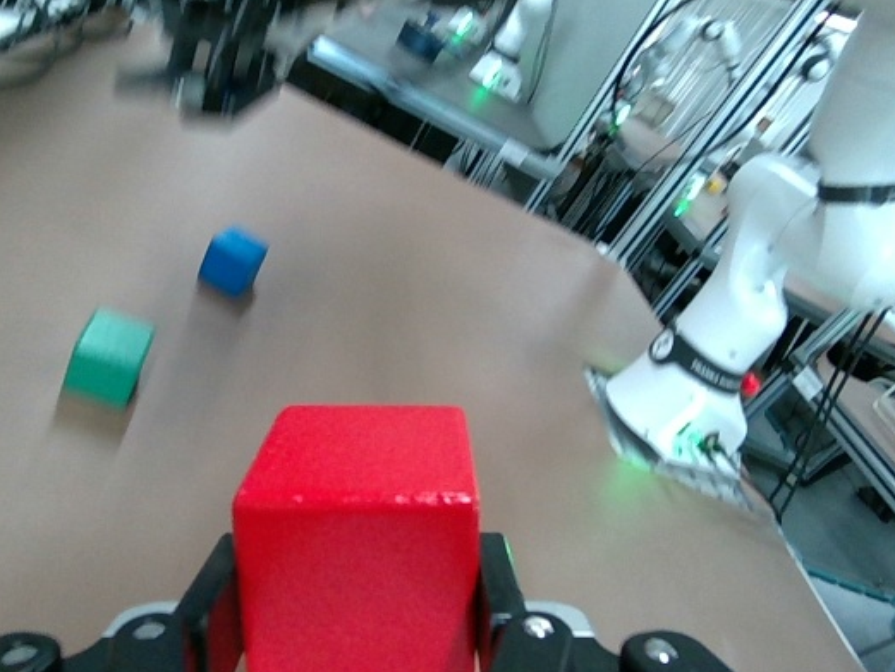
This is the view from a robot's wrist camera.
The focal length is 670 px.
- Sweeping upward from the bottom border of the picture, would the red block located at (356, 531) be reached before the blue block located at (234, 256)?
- Yes.
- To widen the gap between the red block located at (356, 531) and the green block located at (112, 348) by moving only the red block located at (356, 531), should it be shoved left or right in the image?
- Right.
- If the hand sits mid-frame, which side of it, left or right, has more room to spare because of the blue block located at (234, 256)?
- Right.
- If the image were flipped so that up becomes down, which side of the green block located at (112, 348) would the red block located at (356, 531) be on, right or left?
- Right.
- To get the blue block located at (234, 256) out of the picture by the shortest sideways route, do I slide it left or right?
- Left.
